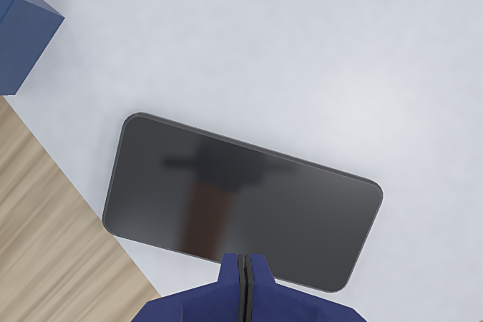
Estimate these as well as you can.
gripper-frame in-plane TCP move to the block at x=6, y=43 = 10 cm left and 9 cm up
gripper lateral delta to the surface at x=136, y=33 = 5 cm left
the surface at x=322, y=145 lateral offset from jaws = 5 cm right
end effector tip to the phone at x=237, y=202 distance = 8 cm
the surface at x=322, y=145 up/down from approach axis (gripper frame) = 4 cm up
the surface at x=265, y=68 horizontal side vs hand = right
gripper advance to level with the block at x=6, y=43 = 5 cm
